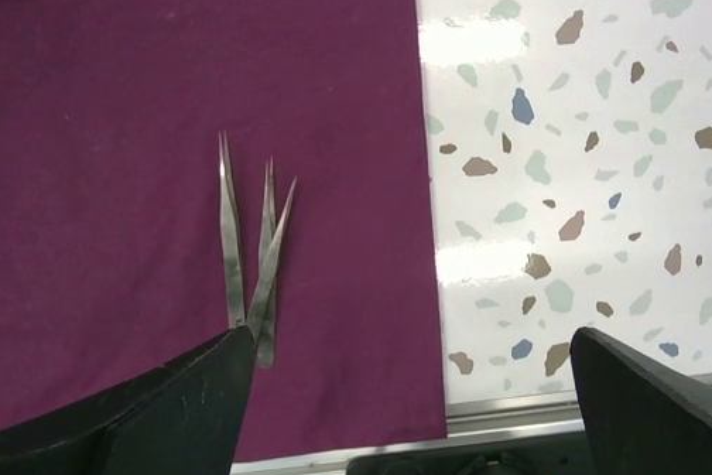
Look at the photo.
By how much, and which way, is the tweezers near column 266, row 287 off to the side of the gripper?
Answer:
3.5 inches to the left.
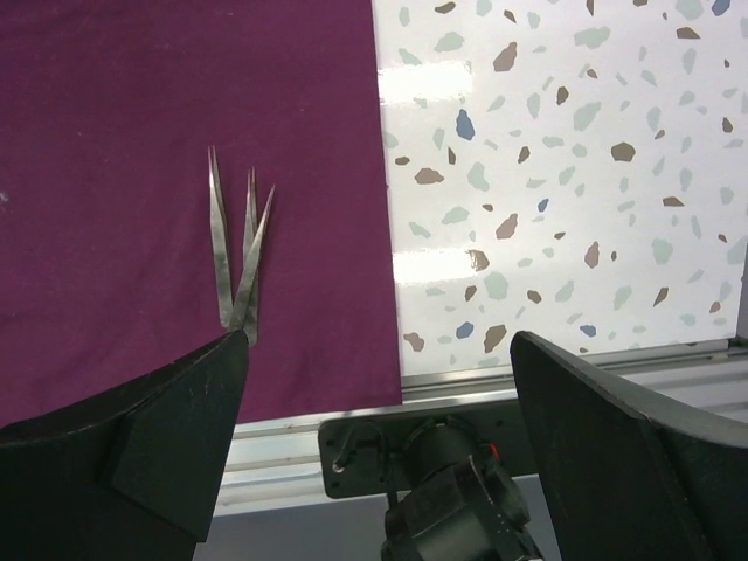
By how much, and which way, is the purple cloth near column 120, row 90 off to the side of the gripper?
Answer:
6.8 inches to the left.
